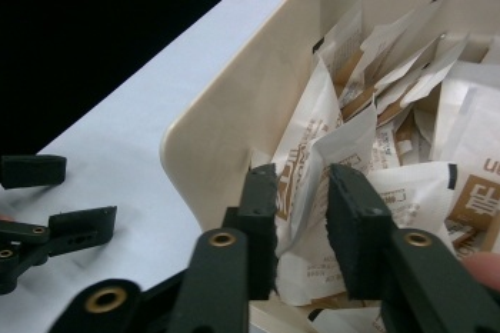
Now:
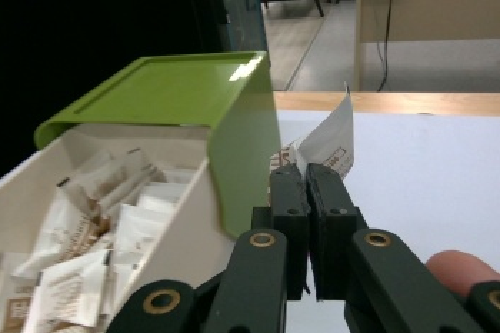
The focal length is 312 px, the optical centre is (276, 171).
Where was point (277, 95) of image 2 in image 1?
out of view
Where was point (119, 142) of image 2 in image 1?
out of view
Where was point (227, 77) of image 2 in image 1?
out of view
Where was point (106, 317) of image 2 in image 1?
hidden
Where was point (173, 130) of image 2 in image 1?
out of view
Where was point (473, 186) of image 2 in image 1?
out of view
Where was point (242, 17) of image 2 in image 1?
out of view
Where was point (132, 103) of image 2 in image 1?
out of view
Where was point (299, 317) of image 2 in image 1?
out of view
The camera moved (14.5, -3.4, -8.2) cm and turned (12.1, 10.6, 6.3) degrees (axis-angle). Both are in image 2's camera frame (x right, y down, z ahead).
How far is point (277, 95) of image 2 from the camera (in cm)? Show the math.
In image 1: out of view, so can't triangulate
Depth by eye ≈ 51.5 cm
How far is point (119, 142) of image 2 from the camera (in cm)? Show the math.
In image 1: out of view, so can't triangulate
Depth by eye ≈ 24.2 cm
